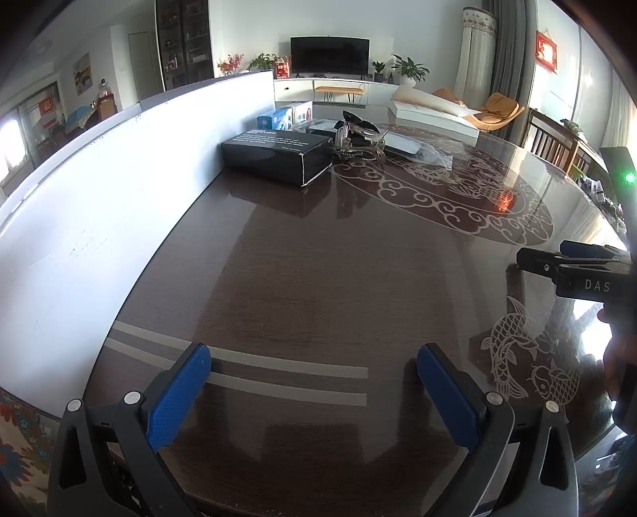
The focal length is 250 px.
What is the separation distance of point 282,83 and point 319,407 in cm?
311.6

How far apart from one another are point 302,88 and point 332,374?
9.967ft

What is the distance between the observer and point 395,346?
0.119 meters

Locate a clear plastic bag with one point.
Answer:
[414,149]

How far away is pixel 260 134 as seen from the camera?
0.229 metres

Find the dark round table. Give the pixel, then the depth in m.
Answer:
[318, 278], 0.149 m

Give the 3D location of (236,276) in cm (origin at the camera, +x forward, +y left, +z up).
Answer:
(14.9, 4.7, -0.1)

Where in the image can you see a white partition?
[99,206]

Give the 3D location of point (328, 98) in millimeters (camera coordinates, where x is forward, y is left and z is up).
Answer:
(2229, -187, 1991)

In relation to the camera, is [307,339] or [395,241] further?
[395,241]

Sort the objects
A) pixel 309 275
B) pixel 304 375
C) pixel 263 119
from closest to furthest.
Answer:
pixel 304 375 → pixel 309 275 → pixel 263 119

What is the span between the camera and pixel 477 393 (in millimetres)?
65

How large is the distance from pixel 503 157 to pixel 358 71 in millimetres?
2754

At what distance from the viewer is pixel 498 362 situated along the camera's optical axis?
107mm

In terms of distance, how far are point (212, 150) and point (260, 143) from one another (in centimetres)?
5.4

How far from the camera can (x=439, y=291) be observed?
141mm

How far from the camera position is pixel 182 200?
0.188 meters

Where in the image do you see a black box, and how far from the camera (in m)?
[278,157], 0.199 m

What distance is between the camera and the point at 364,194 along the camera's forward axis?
210 mm

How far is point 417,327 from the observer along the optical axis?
0.126 m

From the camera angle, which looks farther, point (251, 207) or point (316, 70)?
point (316, 70)
